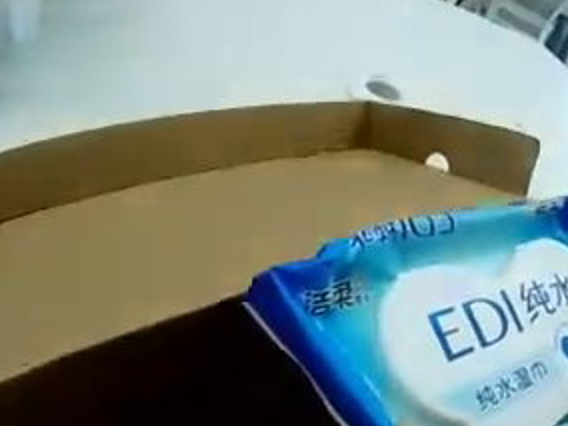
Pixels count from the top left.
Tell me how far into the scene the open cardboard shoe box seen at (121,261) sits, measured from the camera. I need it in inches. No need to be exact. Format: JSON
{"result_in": 6}
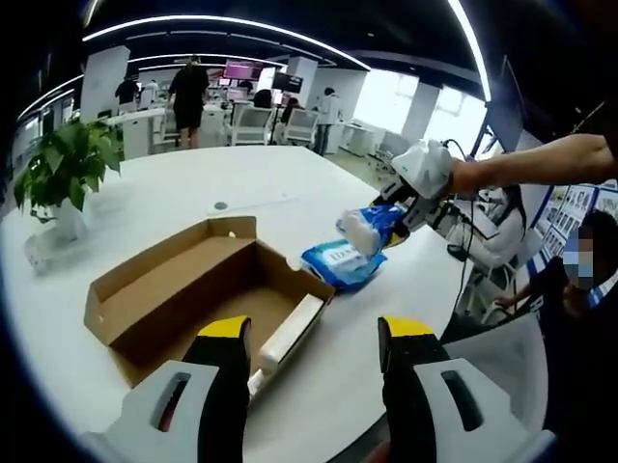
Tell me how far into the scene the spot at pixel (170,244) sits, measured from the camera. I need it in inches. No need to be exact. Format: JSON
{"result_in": 12}
